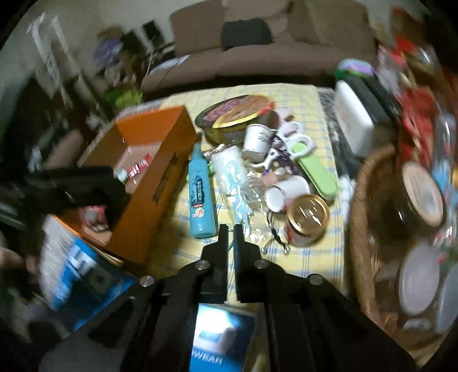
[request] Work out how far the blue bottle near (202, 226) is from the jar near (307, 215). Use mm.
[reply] Looks like 140 mm.
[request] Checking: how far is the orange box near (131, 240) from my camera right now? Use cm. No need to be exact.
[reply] That's 21 cm.
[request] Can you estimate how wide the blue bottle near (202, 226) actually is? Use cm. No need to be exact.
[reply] That'd be about 3 cm.
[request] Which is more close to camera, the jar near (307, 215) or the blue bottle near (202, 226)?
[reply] The jar is closest.
